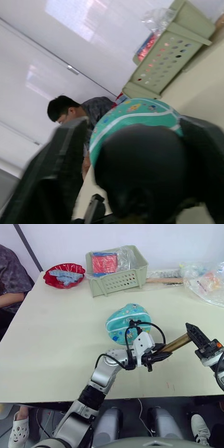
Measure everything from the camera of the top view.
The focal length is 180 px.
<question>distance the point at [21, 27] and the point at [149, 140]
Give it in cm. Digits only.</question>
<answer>124.6</answer>
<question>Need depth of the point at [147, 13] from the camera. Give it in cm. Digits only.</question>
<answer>57.4</answer>
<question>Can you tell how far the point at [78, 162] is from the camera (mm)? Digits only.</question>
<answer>76</answer>
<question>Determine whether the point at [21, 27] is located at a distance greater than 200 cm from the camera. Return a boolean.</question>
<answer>False</answer>
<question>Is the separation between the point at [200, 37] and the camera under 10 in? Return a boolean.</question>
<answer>False</answer>
